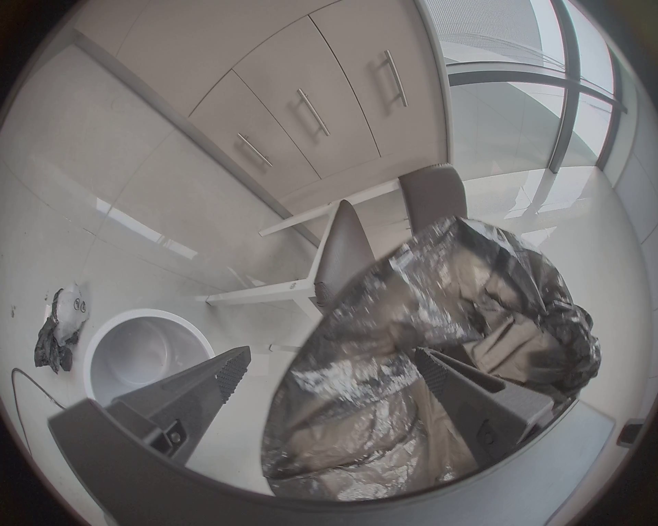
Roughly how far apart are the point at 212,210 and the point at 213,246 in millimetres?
133

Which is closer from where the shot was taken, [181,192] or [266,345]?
[181,192]

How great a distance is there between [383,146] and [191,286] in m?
0.726

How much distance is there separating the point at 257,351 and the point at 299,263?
51.0 centimetres

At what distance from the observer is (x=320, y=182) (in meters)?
0.624

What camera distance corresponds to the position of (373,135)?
44.2 cm

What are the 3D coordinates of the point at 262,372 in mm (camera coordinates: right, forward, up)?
(-268, 621, -443)

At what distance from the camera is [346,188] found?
64.5cm

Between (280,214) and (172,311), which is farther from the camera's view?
(280,214)

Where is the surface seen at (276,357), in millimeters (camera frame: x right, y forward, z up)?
(-230, 707, -414)

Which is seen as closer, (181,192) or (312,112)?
(312,112)

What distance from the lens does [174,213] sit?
42.7 centimetres

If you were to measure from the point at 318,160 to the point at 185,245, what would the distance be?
0.503 metres

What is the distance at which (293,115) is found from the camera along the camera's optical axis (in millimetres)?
399

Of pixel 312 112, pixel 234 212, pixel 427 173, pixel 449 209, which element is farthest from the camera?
pixel 234 212

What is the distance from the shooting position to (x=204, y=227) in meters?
0.519

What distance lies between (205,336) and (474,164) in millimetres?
1701

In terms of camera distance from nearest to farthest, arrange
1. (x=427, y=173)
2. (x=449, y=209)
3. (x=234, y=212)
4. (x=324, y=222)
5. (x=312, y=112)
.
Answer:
(x=312, y=112)
(x=427, y=173)
(x=449, y=209)
(x=234, y=212)
(x=324, y=222)

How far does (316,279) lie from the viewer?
0.302 m

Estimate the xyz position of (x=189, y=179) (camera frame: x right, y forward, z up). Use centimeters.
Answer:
(-47.3, 47.4, 28.6)

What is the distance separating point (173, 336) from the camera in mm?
300

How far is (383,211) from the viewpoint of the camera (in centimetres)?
75.7

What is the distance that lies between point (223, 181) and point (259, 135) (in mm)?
264
